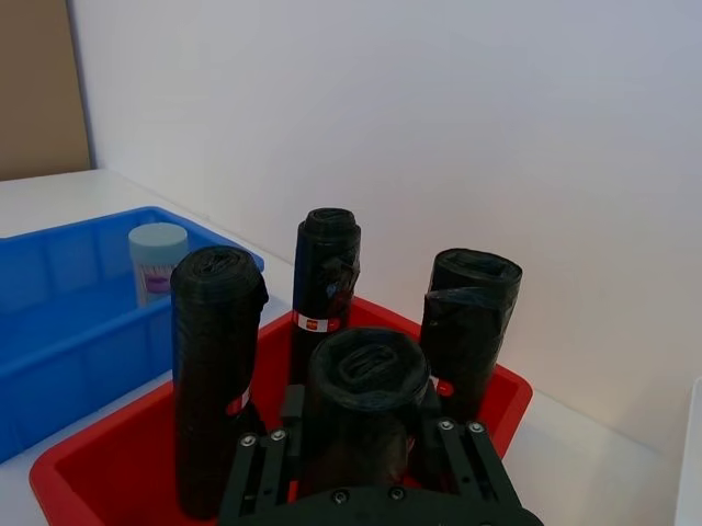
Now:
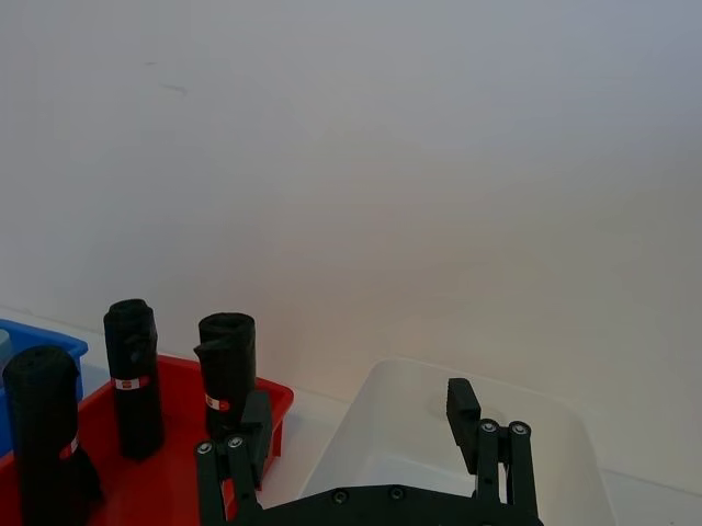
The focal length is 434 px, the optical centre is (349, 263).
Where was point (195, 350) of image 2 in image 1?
[427, 298]
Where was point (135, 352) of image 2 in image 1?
[333, 283]
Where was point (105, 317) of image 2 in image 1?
[301, 226]
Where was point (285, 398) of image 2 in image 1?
[520, 395]
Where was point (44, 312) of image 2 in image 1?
[221, 222]
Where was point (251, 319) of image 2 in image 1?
[516, 267]
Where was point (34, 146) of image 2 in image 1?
[237, 25]
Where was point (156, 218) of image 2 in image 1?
[361, 120]
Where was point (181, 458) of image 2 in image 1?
hidden
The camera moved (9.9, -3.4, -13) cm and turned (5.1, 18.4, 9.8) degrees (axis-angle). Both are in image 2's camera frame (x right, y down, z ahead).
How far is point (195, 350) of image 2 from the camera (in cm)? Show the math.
Same point in image 1: (427, 298)
Lens distortion: small
Without the rotation = (427, 298) rotated by (-5.1, -18.4, -9.8) degrees = (295, 335)
Disparity in x = 295 - 195 = 100 px
Pixels from centre = 295 - 349 = -54 px
Depth = (focal length * move right - pixels from centre * move ahead) / disparity = (434 * 9.9 - (-54) * (-13)) / 100 = (4296.6 - 702) / 100 = 3594.6 / 100 = 35.9 cm
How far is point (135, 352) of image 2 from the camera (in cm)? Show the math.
Same point in image 1: (333, 283)
Lens distortion: small
Without the rotation = (333, 283) rotated by (-5.1, -18.4, -9.8) degrees = (194, 340)
Disparity in x = 194 - 135 = 59 px
Pixels from centre = 194 - 349 = -155 px
Depth = (focal length * move right - pixels from centre * move ahead) / disparity = (434 * 9.9 - (-155) * (-13)) / 59 = (4296.6 - 2015) / 59 = 2281.6 / 59 = 38.7 cm
